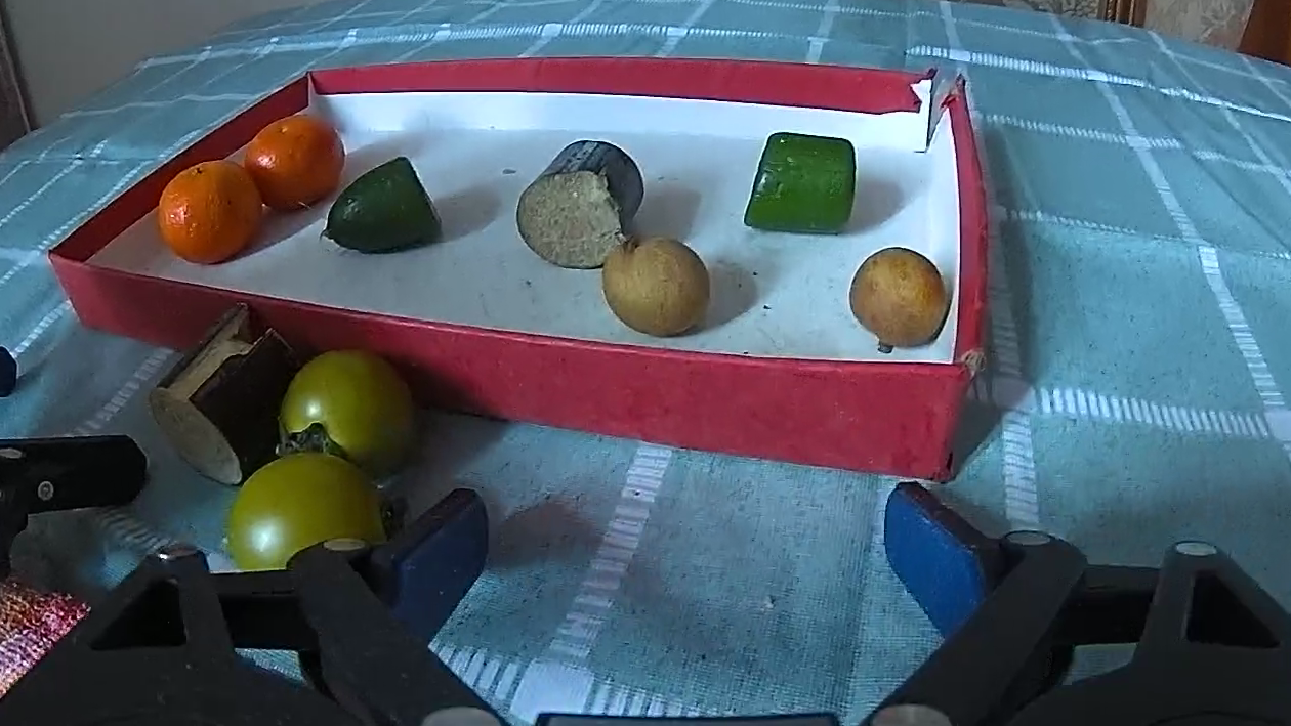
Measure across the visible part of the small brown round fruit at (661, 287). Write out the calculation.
Real size ~ 2.9 cm
Edges: (602, 287), (709, 287)
Apparent size = 709 - 602 = 107 px
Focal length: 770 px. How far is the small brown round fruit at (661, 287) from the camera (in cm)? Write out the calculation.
Distance from the camera = focal length * real size / apparent size = 770 * 2.9 / 107 = 20.9 cm
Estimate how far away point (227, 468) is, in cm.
16.7
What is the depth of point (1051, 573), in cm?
8.1
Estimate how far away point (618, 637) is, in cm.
14.1
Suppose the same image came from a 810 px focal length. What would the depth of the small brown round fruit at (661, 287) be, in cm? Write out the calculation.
Distance from the camera = focal length * real size / apparent size = 810 * 2.9 / 107 = 22.0 cm
